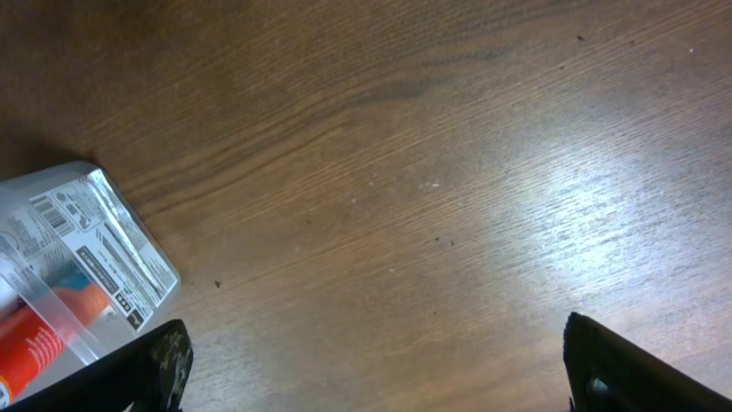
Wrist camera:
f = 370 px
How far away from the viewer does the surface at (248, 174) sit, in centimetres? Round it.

25 centimetres

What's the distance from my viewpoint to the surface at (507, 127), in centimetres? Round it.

23 centimetres

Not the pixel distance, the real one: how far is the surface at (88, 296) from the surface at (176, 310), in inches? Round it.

4 inches

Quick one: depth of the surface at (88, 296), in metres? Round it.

0.19 metres

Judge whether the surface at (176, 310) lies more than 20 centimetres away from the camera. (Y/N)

Y

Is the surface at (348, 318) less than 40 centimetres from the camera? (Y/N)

Y

